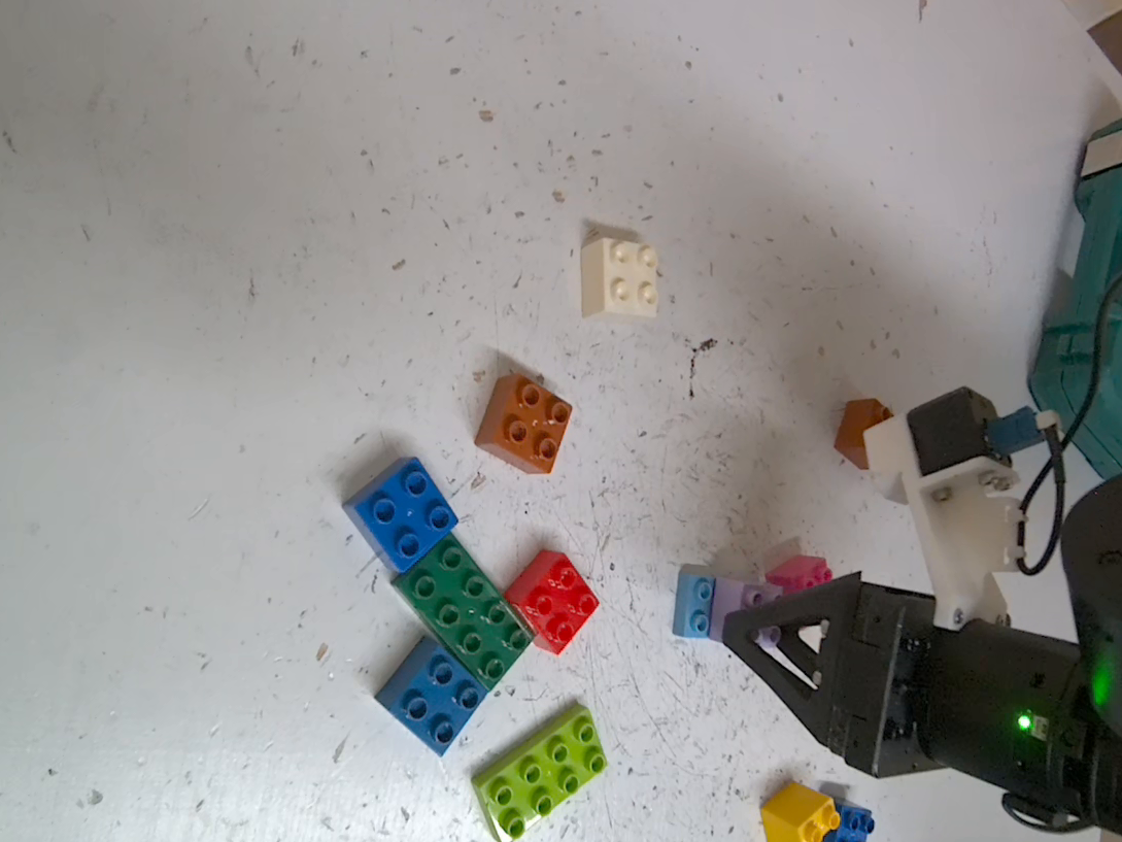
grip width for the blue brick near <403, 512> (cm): 3.3
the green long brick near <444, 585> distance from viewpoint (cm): 28.9
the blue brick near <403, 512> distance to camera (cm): 26.9
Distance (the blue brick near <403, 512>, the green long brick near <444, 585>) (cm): 3.8
